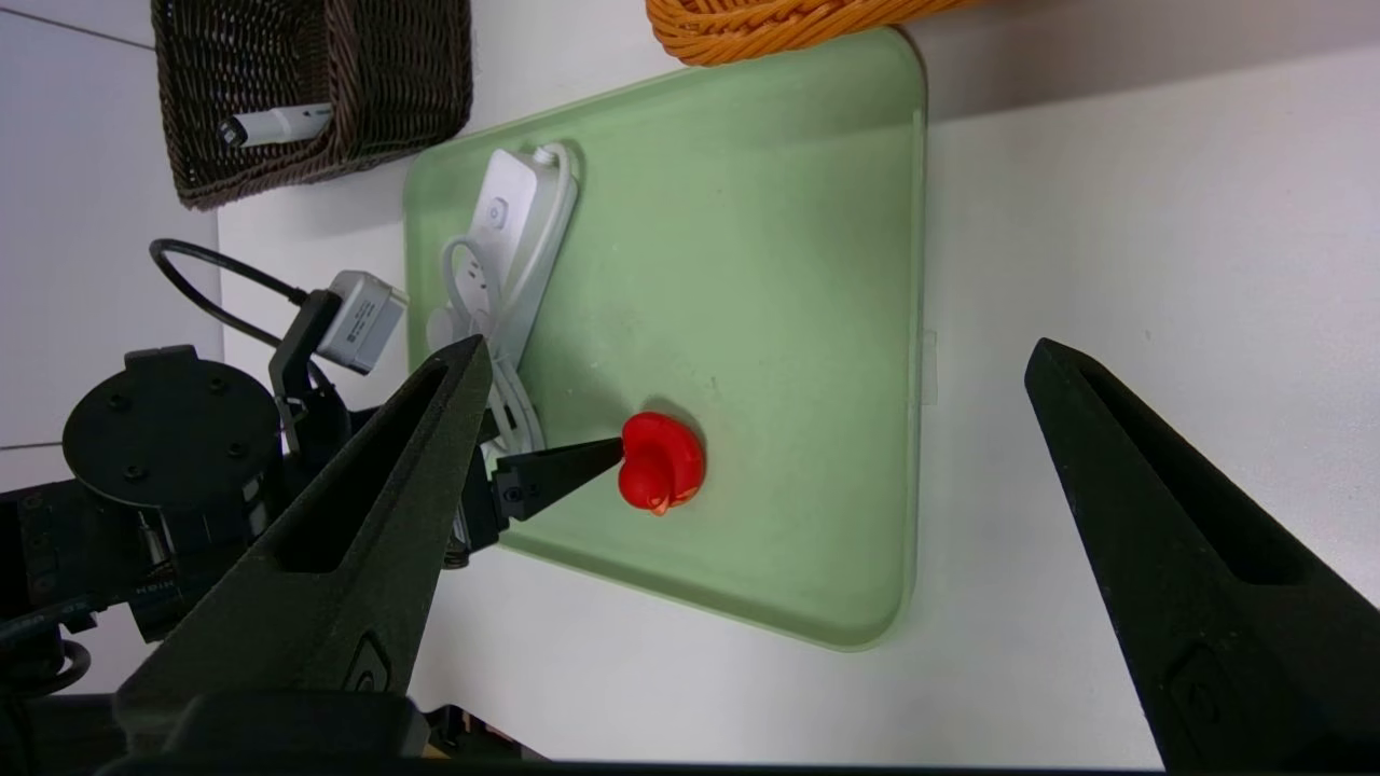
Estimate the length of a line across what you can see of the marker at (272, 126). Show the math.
Physical size: about 6.1 cm
Endpoints: (218, 133), (330, 120)
Size in pixels = sqrt((330 - 218)^2 + (133 - 120)^2) = 113 px
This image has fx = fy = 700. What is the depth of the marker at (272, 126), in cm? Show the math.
Distance from the camera = focal length * physical size / size in pixels = 700 * 6.1 / 113 = 37.8 cm
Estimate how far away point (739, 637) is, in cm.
35.4
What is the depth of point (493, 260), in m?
0.41
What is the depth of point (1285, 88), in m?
0.21
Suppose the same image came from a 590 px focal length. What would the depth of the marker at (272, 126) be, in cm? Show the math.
Distance from the camera = focal length * physical size / size in pixels = 590 * 6.1 / 113 = 31.8 cm
